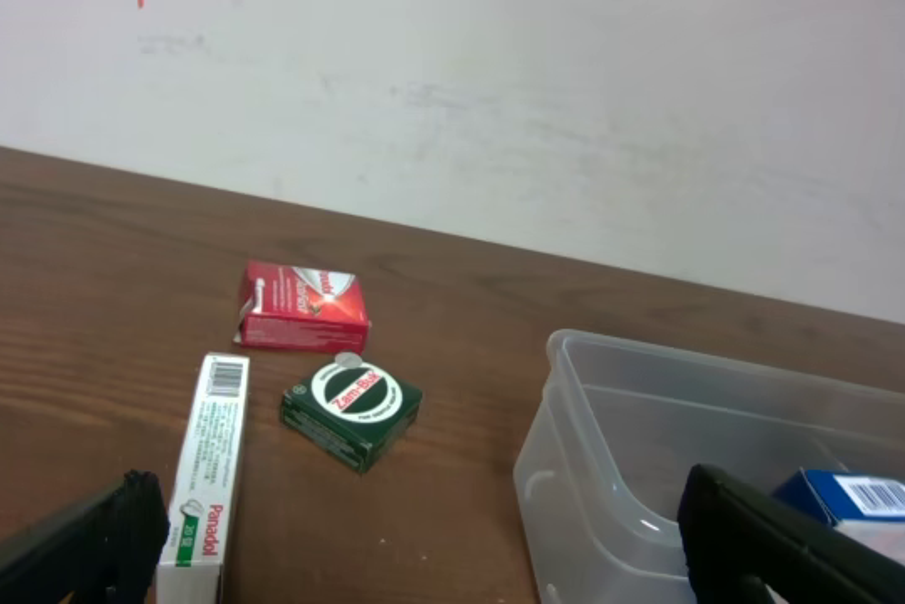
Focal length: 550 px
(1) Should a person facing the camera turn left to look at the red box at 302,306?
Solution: No
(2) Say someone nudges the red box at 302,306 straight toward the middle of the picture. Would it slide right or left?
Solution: Right
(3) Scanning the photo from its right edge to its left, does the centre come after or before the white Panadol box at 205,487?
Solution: Before
